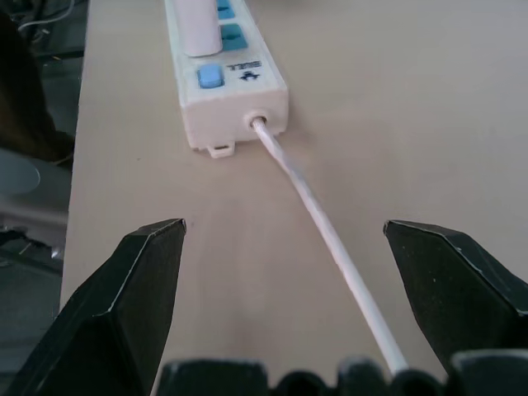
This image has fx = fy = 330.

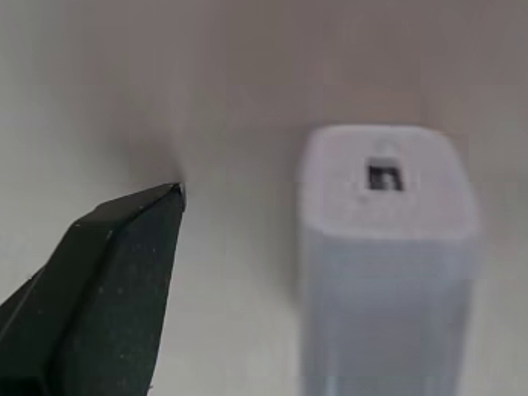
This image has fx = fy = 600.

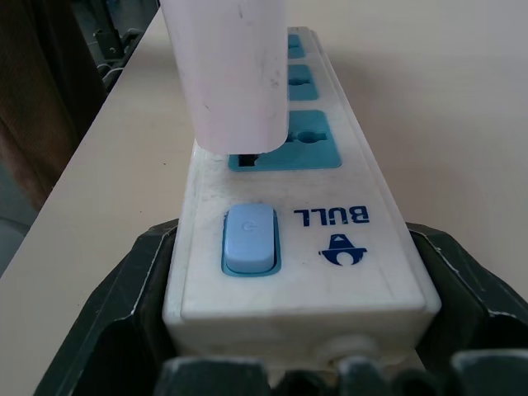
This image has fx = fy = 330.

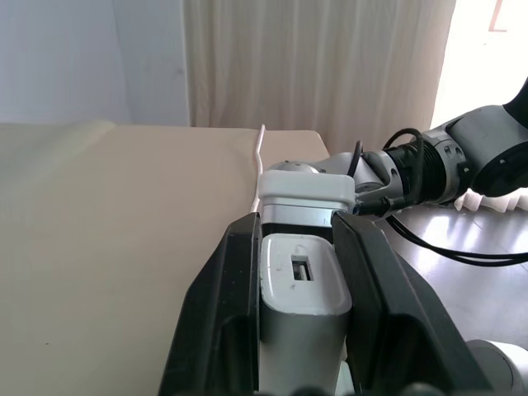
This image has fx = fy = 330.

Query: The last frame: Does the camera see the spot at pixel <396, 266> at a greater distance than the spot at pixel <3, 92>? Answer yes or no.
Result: No.
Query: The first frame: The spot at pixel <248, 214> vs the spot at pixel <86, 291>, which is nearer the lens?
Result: spot at pixel <86, 291>
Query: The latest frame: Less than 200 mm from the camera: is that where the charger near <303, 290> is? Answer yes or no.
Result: Yes.
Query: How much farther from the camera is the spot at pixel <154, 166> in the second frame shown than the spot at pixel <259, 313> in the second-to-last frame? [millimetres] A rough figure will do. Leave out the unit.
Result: 46
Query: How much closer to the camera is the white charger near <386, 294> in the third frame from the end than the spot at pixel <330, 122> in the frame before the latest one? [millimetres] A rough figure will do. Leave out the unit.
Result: 27
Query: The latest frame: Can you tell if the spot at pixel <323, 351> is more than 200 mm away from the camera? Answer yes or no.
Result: No.
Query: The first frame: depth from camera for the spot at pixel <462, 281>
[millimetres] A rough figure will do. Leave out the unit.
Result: 67
